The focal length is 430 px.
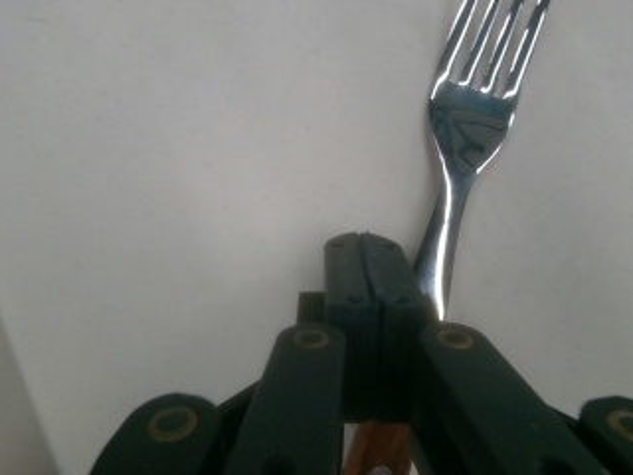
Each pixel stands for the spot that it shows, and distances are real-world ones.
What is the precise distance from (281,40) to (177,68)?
0.030m

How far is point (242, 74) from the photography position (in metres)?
0.117

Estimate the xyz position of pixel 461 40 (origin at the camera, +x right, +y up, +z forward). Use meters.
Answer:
(0.041, 0.056, 0.121)

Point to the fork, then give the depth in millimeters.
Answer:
(469,119), 118 millimeters

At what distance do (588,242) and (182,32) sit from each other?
125mm

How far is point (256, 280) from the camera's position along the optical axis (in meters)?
0.112

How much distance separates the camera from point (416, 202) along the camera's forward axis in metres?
0.116

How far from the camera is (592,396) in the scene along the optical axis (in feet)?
0.368

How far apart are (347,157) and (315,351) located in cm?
6.4

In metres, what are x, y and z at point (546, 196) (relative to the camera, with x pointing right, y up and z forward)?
(0.063, 0.011, 0.117)

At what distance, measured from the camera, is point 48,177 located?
113 millimetres

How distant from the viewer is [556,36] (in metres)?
0.123

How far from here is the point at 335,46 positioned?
119 millimetres

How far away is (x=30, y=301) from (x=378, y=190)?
3.72 inches

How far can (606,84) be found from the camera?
0.399 ft
